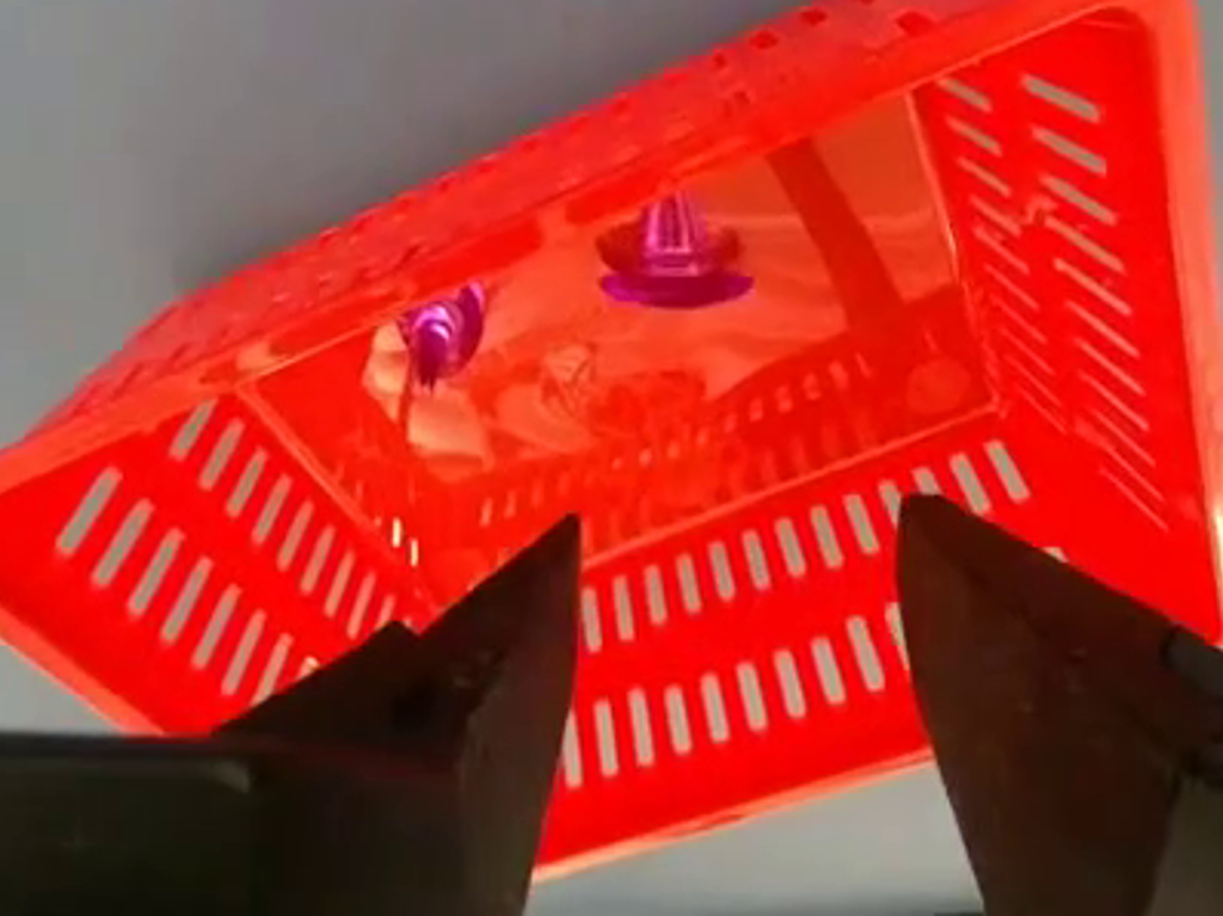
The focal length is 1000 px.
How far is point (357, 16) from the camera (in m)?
0.142
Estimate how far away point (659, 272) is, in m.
0.163
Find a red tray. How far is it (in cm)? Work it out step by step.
Position in the image: (1077, 299)
Opposite edges: (67, 687), (1215, 247)
Apparent size = sqrt((1215 - 67)^2 + (687 - 247)^2) = 1229 px
Actual size ≈ 14.7 cm
Distance from the camera = focal length * actual size / apparent size = 1000 * 14.7 / 1229 = 12.0 cm
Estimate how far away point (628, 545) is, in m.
0.192
